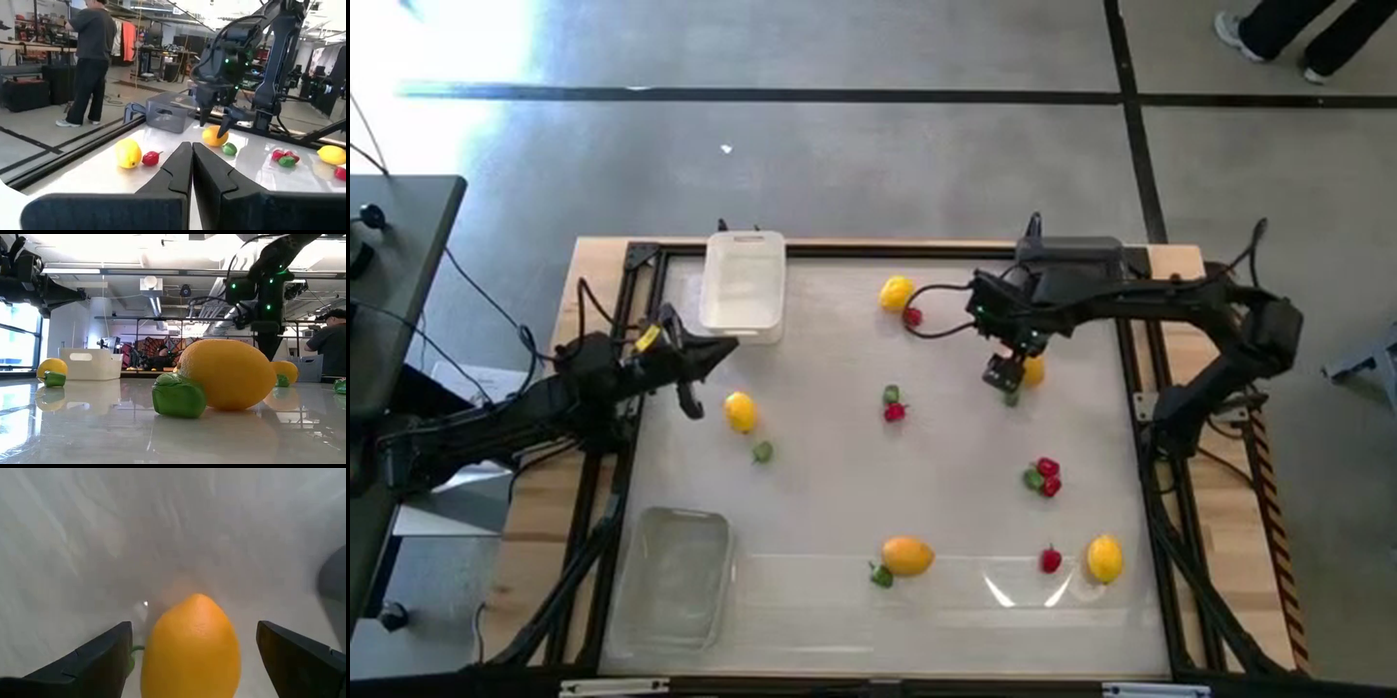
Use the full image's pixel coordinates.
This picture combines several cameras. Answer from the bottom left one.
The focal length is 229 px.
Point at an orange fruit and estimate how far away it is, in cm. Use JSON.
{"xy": [190, 654], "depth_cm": 11.6}
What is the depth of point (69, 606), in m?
0.149
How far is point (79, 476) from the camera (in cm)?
13.2
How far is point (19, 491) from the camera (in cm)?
13.0
